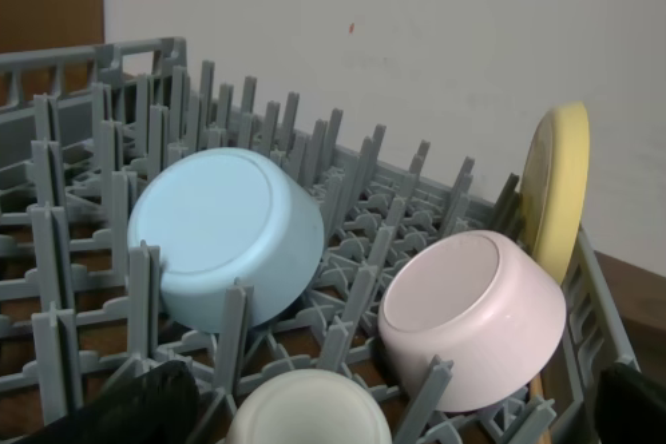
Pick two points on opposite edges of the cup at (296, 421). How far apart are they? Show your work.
True span ≈ 5.5 cm
Opposite edges: (232, 421), (387, 421)
Span in pixels = 387 − 232 = 155 px
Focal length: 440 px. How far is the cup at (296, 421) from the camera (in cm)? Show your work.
Depth = focal length × true span / span in pixels = 440 × 5.5 / 155 = 15.6 cm
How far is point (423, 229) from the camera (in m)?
0.504
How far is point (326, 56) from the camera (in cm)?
57.9
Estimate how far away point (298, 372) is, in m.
0.167
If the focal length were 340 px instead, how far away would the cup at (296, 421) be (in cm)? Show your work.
Depth = focal length × true span / span in pixels = 340 × 5.5 / 155 = 12.1 cm
